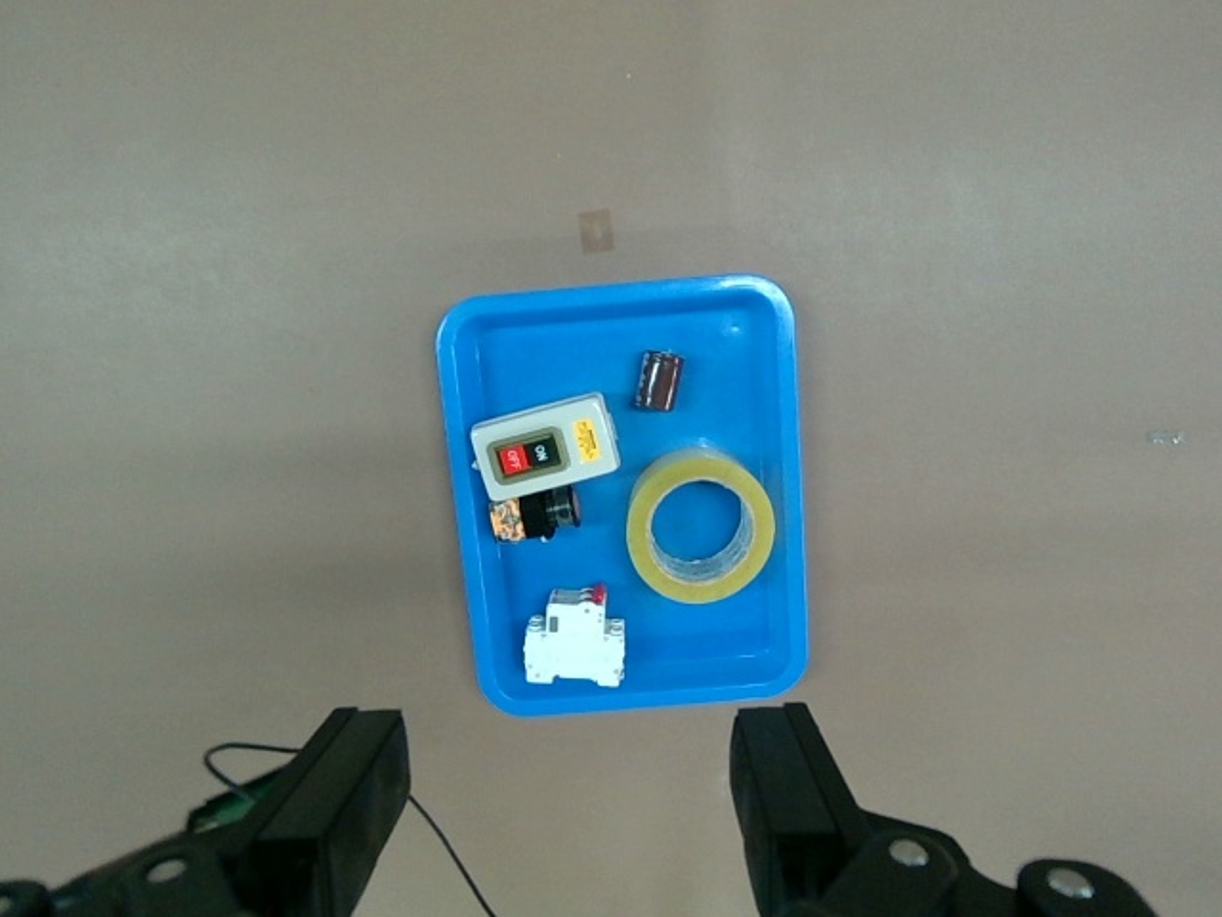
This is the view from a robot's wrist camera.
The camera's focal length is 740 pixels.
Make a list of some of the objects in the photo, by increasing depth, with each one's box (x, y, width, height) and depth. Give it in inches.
1. black cylindrical capacitor: [634, 352, 50, 59]; 21.5 in
2. yellow tape roll: [626, 447, 149, 157]; 21.8 in
3. blue plastic tray: [437, 275, 371, 441]; 22.5 in
4. white circuit breaker: [523, 585, 103, 103]; 22.6 in

